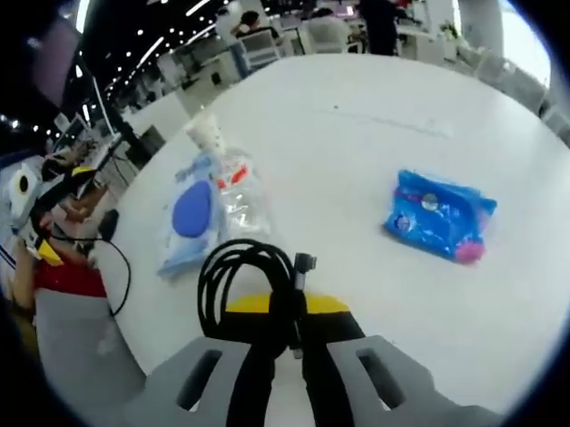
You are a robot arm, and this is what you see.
1. Given 10 centimetres, is the spot at pixel <329, 198> nearer the camera than that?
[A] No [B] Yes
A
2. Order the spot at pixel <201, 100> and the spot at pixel <286, 208> by distance to the camera: which is closest?
[A] the spot at pixel <286, 208> [B] the spot at pixel <201, 100>
A
3. Estimate how far from the lens the spot at pixel <162, 332> is.
[A] 67.4 centimetres [B] 35.4 centimetres [C] 18.5 centimetres
C
4. What depth does the camera see the spot at pixel <174, 257> at?
[A] 66.7 centimetres [B] 23.3 centimetres [C] 46.9 centimetres [D] 33.0 centimetres
B
5. which of the spot at pixel <306, 68> and the spot at pixel <365, 305> does the camera see from farther away
[A] the spot at pixel <306, 68> [B] the spot at pixel <365, 305>
A
